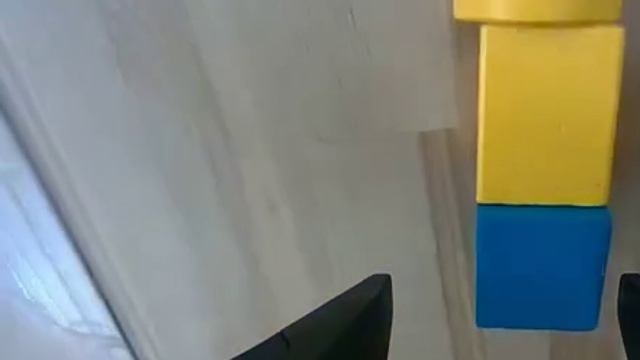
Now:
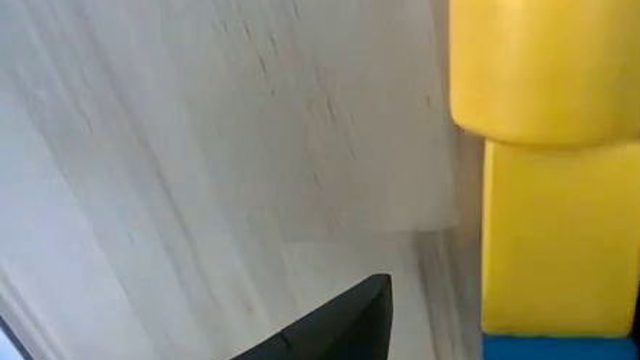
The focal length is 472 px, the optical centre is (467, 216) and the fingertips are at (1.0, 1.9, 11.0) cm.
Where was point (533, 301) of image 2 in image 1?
[520, 171]
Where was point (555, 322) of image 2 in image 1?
[540, 191]
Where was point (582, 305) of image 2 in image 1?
[563, 175]
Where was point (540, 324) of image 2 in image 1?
[527, 193]
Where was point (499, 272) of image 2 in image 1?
[491, 143]
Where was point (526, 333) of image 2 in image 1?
[514, 201]
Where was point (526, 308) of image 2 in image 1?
[514, 178]
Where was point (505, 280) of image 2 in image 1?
[496, 151]
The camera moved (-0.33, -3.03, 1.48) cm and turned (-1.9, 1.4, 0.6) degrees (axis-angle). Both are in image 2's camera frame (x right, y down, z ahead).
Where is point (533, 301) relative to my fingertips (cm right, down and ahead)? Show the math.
Match in image 1: (520, 171)
Lens distortion: small
Corrected for the turn = (520, 171) rotated by (1.9, -1.4, -0.6) degrees = (508, 155)
Parallax in y = 155 - 301 = -146 px
Pixels from centre = 155 - 216 = -61 px
Depth = (focal length * move down - pixels from centre * move ahead) / parallax = (472 * (-3.03) - (-61) * 1.48) / (-146) = (-1430.16 - (-90.28)) / (-146) = -1339.88 / (-146) = 9.2 cm
Right of the camera = (x - centre x) * depth / focal length = (533 - 467) * 9.2 / 472 = 1.3 cm
Down from the camera = (y - centre y) * depth / focal length = (301 - 216) * 9.2 / 472 = 1.7 cm
Offset = (right, down, depth) - fingertips = (1.3, 1.7, 9.2) - (1.0, 1.9, 11.0) = (0.3, -0.2, -1.8) cm
If I closed now, would that point be between the fingertips? yes
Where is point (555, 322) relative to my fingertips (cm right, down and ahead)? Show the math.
Match in image 1: (540, 191)
Lens distortion: small
Corrected for the turn = (540, 191) rotated by (1.9, -1.4, -0.6) degrees = (528, 175)
Parallax in y = 175 - 322 = -147 px
Pixels from centre = 175 - 216 = -41 px
Depth = (focal length * move down - pixels from centre * move ahead) / parallax = (472 * (-3.03) - (-41) * 1.48) / (-147) = (-1430.16 - (-60.68)) / (-147) = -1369.48 / (-147) = 9.3 cm
Right of the camera = (x - centre x) * depth / focal length = (555 - 467) * 9.3 / 472 = 1.7 cm
Down from the camera = (y - centre y) * depth / focal length = (322 - 216) * 9.3 / 472 = 2.1 cm
Offset = (right, down, depth) - fingertips = (1.7, 2.1, 9.3) - (1.0, 1.9, 11.0) = (0.7, 0.2, -1.7) cm
If I closed now, would that point be between the fingertips? yes
